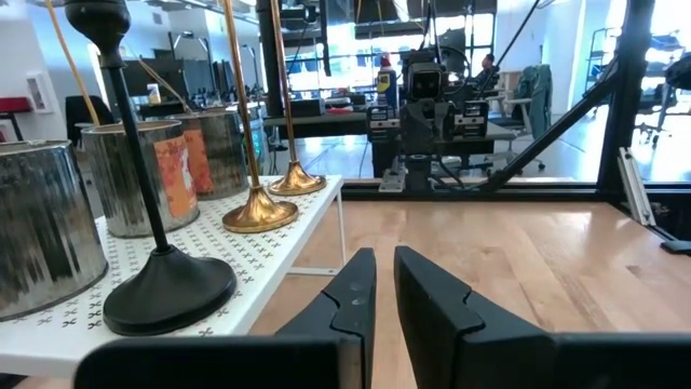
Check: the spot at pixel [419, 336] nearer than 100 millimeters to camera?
yes

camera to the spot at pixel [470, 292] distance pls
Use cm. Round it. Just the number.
7

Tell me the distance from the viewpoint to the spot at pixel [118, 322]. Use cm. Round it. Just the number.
17

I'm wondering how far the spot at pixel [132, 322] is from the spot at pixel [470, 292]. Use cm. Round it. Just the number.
17

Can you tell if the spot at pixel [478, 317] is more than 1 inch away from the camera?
yes

